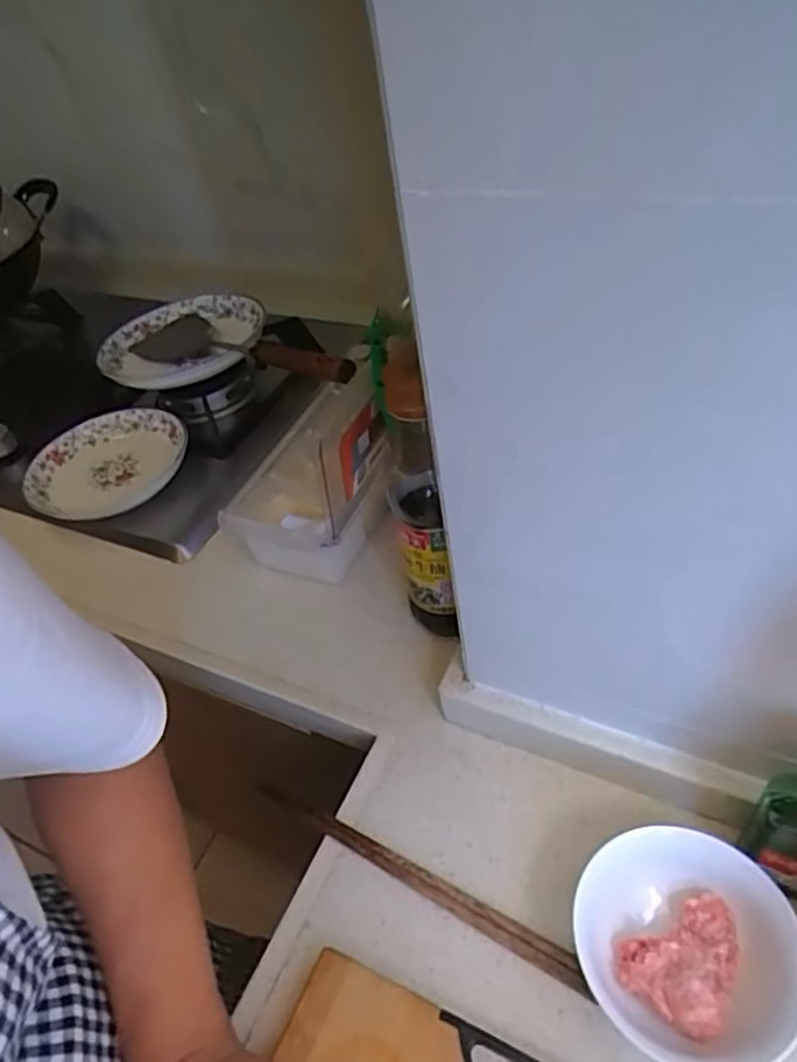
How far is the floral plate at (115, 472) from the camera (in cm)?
73.6
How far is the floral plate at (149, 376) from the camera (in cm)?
77.9
